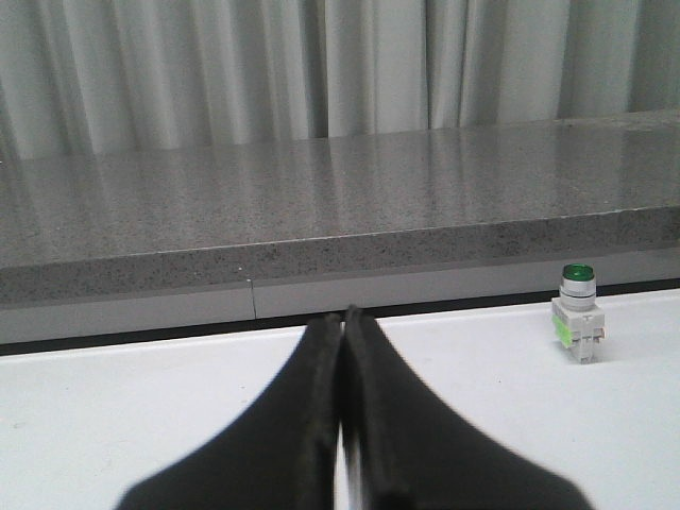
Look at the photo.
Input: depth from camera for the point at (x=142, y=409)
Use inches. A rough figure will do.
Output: 17 inches.
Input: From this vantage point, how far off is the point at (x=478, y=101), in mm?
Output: 1125 millimetres.
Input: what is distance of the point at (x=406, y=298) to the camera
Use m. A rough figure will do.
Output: 0.55 metres.
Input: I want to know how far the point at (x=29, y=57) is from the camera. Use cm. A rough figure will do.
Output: 103 centimetres.
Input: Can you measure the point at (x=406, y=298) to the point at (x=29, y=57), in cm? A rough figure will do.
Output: 93 centimetres.
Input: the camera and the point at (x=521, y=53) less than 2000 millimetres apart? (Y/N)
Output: Y.
